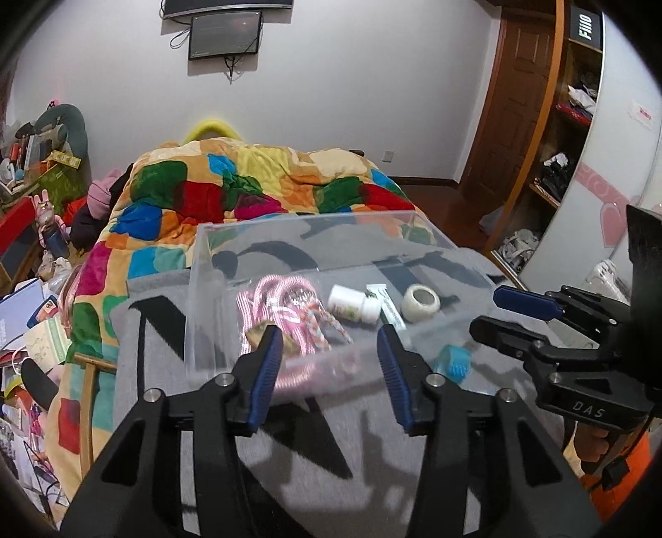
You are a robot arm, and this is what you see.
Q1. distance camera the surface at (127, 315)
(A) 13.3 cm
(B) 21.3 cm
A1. B

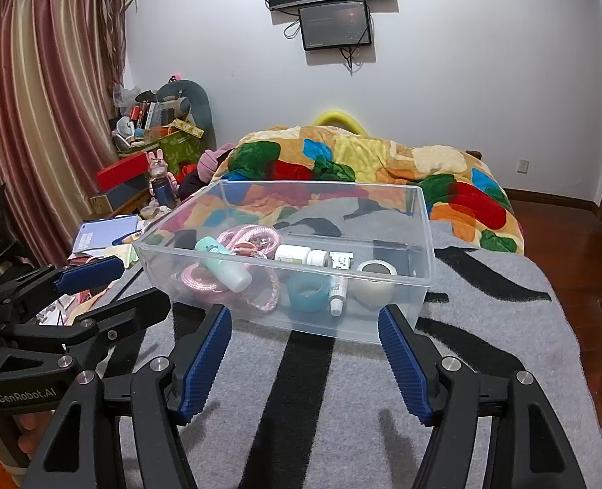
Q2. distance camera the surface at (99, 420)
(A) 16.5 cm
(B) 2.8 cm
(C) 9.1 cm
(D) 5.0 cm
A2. D

